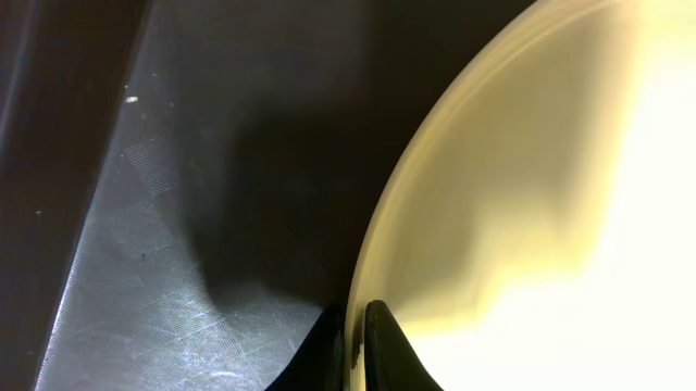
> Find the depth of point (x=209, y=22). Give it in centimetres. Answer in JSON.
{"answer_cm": 7.5}
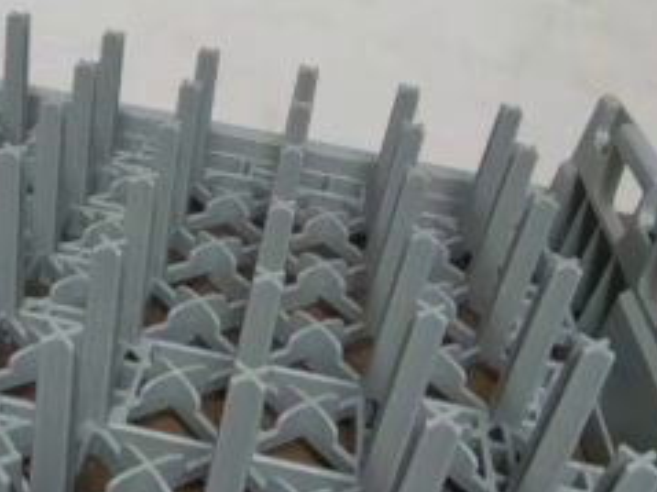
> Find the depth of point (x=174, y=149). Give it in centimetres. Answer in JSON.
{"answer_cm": 45.2}
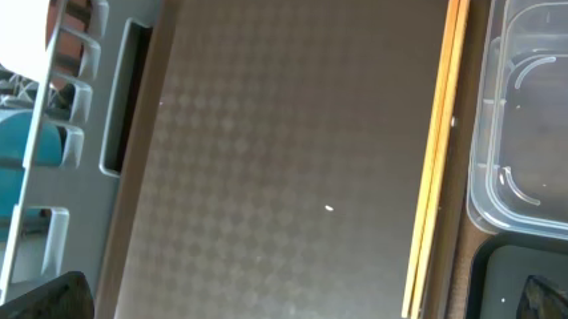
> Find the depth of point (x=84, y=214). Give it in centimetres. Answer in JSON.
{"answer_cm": 38.9}
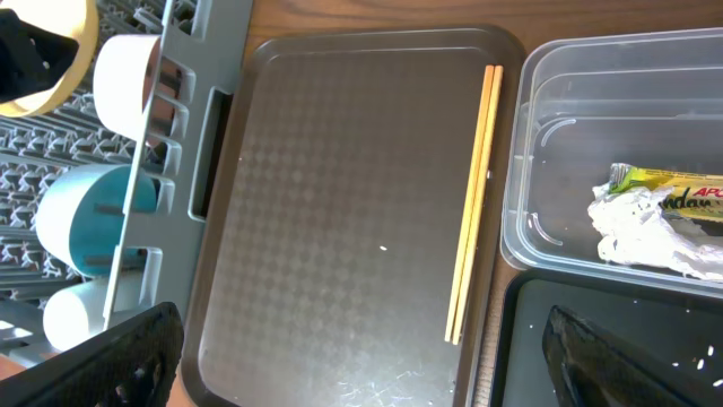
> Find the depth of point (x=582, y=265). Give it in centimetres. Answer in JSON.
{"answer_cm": 26.4}
